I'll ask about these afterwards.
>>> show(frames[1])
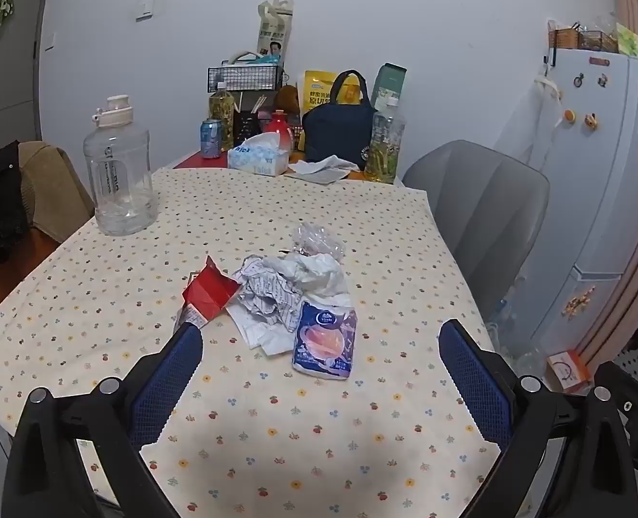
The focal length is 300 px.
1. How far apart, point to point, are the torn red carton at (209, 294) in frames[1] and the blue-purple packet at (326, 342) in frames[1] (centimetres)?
13.8
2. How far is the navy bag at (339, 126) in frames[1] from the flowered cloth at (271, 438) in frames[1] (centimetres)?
76.3
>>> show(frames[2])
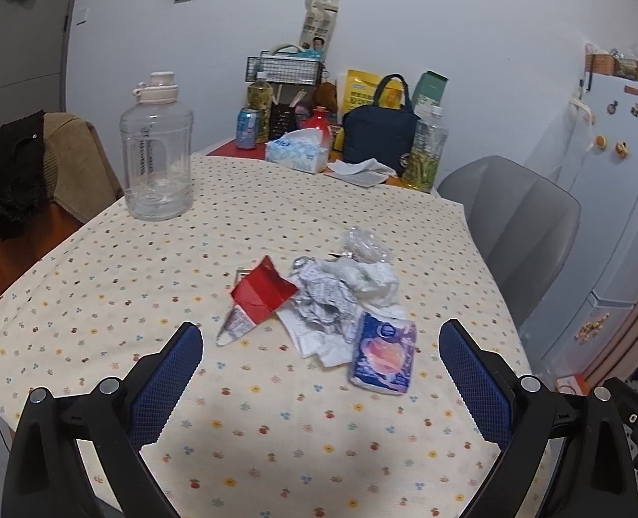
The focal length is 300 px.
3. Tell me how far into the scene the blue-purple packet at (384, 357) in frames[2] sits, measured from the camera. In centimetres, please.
25.0
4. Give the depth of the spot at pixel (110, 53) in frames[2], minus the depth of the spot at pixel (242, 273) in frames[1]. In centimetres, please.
60.5
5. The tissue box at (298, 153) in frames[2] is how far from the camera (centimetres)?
66.4
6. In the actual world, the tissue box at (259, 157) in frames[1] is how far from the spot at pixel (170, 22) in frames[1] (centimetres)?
87.5
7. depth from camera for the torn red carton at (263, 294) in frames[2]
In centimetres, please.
29.5
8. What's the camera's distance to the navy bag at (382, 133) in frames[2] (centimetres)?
74.6
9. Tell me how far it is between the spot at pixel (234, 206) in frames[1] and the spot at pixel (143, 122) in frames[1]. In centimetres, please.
94.4
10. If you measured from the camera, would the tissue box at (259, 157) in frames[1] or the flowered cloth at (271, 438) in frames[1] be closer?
flowered cloth
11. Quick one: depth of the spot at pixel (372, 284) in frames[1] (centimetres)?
39.5
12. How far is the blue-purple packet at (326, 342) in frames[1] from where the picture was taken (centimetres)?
26.8
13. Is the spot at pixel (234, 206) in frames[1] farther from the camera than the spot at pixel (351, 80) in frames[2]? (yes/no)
no
